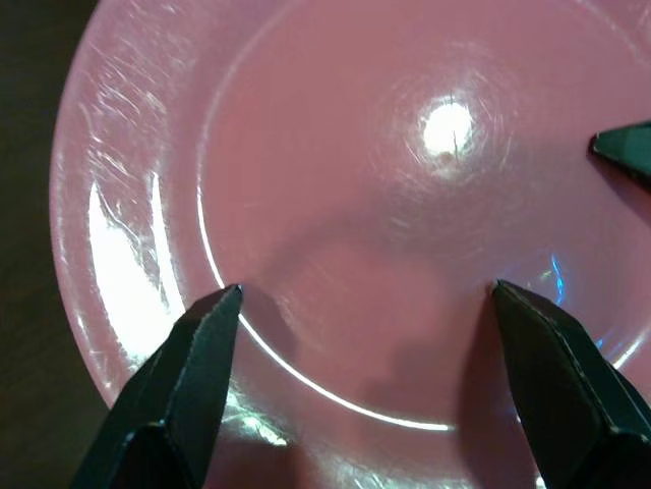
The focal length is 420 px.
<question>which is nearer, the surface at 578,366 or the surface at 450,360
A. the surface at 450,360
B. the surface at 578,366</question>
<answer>B.</answer>
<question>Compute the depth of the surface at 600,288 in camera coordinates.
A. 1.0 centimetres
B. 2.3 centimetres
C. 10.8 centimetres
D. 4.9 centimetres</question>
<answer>C.</answer>
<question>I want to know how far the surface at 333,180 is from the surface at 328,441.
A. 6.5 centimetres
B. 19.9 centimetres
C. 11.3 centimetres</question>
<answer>A.</answer>
